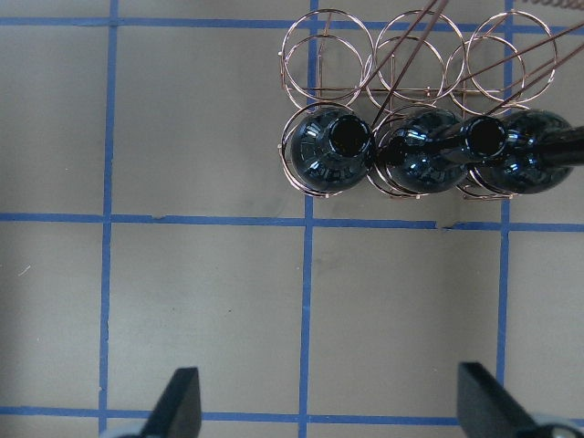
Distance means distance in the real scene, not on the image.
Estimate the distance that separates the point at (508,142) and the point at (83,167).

I'd say 46.5 cm.

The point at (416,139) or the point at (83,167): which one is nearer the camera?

Should be the point at (416,139).

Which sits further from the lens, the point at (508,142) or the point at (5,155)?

The more distant is the point at (5,155).

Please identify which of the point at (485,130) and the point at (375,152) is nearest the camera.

the point at (485,130)

